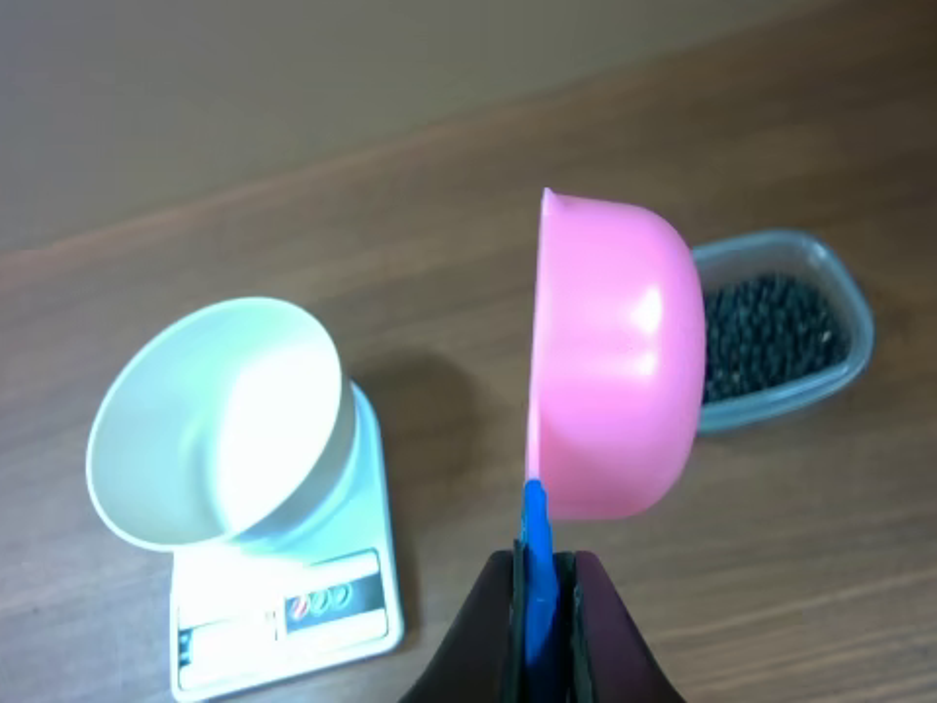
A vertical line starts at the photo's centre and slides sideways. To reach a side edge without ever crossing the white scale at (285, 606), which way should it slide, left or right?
Right.
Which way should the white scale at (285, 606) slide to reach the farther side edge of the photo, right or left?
Right.
